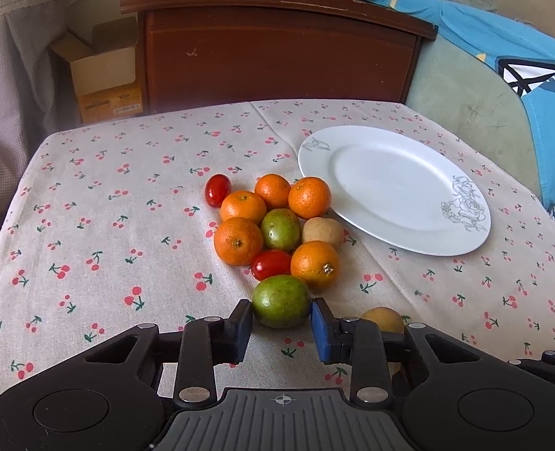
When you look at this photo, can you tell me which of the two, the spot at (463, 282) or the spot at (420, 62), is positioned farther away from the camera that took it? the spot at (420, 62)
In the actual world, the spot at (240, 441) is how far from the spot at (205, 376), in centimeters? about 2.5 cm
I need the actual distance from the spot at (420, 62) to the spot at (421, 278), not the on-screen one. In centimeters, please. about 44.2 cm
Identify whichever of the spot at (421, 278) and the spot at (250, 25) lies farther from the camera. the spot at (250, 25)
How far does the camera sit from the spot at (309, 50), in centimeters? about 38.8 cm
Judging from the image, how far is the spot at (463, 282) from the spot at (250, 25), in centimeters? about 38.6 cm
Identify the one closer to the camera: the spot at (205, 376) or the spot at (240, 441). the spot at (240, 441)
